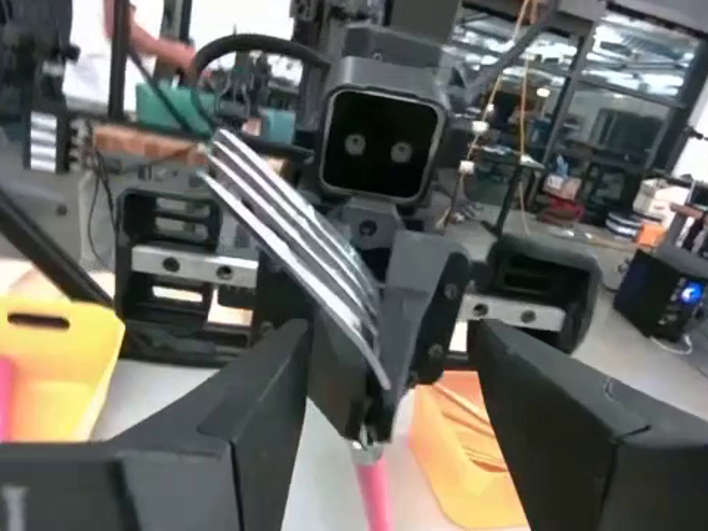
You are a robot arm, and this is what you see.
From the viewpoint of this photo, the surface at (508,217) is 186.5 in away.
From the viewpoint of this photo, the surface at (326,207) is 7.6 in away.
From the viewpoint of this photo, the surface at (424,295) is 6.1 in away.
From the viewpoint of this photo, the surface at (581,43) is 173.9 in away.
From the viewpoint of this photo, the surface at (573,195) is 193.0 in away.
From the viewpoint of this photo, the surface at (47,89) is 56.9 in away.
